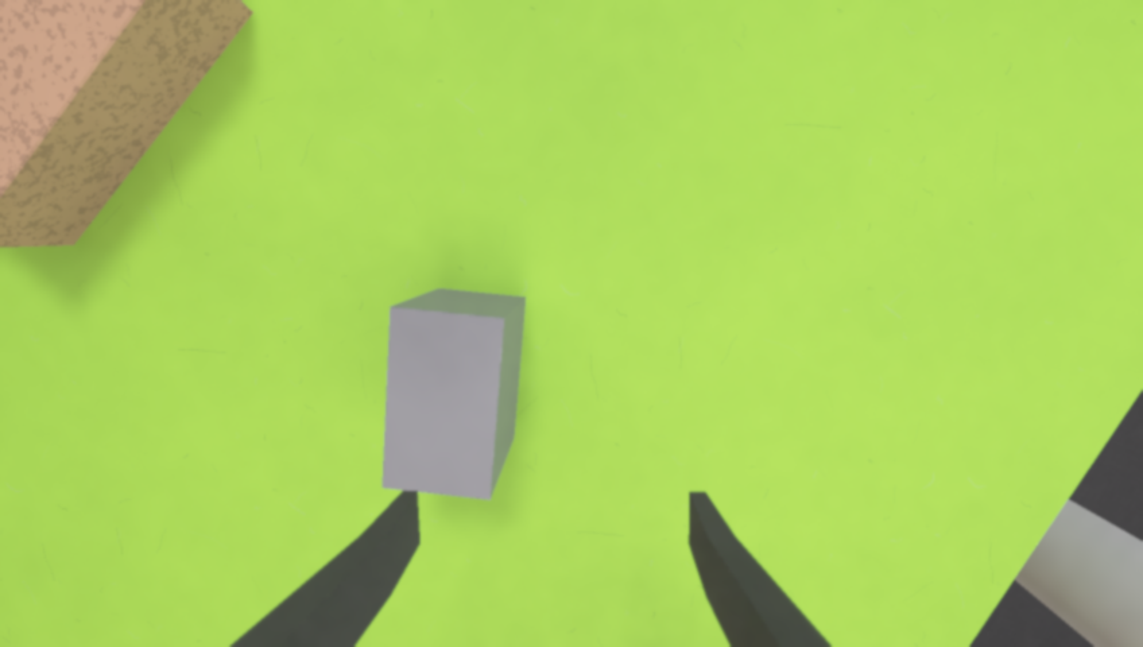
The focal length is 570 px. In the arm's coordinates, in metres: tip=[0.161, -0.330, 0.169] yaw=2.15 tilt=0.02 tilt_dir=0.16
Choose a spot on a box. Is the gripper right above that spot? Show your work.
Box: at (92, 100)
Spot straight below the gripper: (572, 383)
Gap right in the image ≈ -0.182 m
Gap up in the image ≈ 0.125 m
Image right, in the arm's axes = (cos(yaw), sin(yaw)) = (cos(2.15), sin(2.15)) = (-0.547, 0.837)
Image up, in the arm's axes = (-sin(yaw), cos(yaw)) = (-0.837, -0.547)
Move = gap right * image right + gap up * image up = -0.182 * (-0.547, 0.837) + 0.125 * (-0.837, -0.547) = (-0.005, -0.221) m
Goal = tip + move = (0.161, -0.330) + (-0.005, -0.221) = (0.156, -0.551) m
Distance to move = sqrt((-0.005)^2 + (-0.221)^2) = 0.221 m
Lined up (within 0.02 m)? 0.221 >= 0.02, so no
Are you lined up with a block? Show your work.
Block: at (452, 391)
Spot straight below the gripper: (572, 383)
Gap right in the image ≈ -0.041 m
Gap up in the image ≈ 0.015 m
Image right, in the arm's axes = (cos(yaw), sin(yaw)) = (cos(2.15), sin(2.15)) = (-0.547, 0.837)
Image up, in the arm's axes = (-sin(yaw), cos(yaw)) = (-0.837, -0.547)
Move = gap right * image right + gap up * image up = -0.041 * (-0.547, 0.837) + 0.015 * (-0.837, -0.547) = (0.010, -0.043) m
Goal = tip + move = (0.161, -0.330) + (0.010, -0.043) = (0.171, -0.373) m
Distance to move = sqrt(0.010^2 + (-0.043)^2) = 0.044 m
Lined up (within 0.02 m)? 0.044 >= 0.02, so no
